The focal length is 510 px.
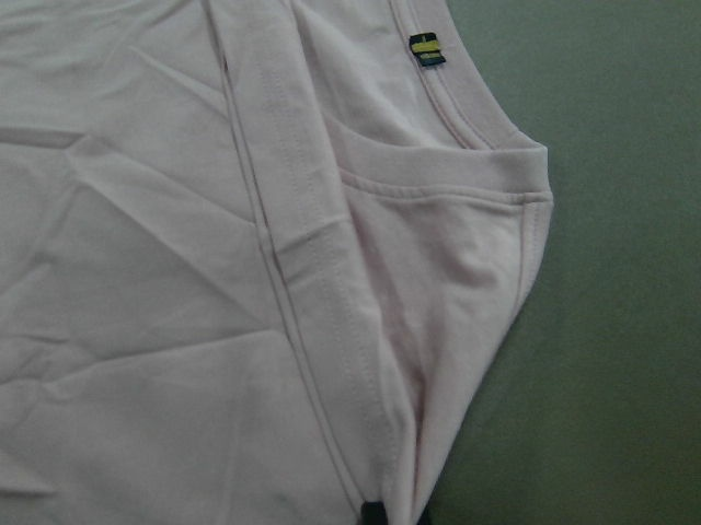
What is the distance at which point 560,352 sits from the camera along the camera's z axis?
0.17 meters

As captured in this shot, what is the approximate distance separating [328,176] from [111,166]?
0.08 metres

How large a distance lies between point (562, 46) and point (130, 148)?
18.6 cm

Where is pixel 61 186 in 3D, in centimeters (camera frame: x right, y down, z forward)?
(-11.0, -2.8, 19.2)

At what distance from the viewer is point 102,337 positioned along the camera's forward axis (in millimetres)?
173

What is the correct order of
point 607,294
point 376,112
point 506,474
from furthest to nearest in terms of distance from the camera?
1. point 376,112
2. point 607,294
3. point 506,474

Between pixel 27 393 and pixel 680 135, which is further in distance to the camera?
pixel 680 135

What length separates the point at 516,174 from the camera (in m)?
0.20

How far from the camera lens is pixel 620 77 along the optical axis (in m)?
0.21

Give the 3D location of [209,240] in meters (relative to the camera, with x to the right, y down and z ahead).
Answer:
(-0.052, -0.008, 0.185)

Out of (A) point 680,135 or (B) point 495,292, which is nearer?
(B) point 495,292

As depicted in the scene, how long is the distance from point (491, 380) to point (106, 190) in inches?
6.16

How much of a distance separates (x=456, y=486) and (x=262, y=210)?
0.380 feet

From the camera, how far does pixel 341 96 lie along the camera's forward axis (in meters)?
0.21

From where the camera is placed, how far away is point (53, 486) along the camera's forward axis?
0.16 meters

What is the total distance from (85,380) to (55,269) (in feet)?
0.14

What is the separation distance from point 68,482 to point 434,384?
120 mm

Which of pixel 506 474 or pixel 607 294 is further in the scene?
pixel 607 294

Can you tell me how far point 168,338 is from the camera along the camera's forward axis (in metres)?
0.17

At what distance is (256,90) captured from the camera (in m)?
0.20

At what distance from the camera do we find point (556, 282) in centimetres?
18.3

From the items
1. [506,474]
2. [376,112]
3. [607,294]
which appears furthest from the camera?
[376,112]

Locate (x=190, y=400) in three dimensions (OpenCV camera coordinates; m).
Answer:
(-0.053, 0.046, 0.167)
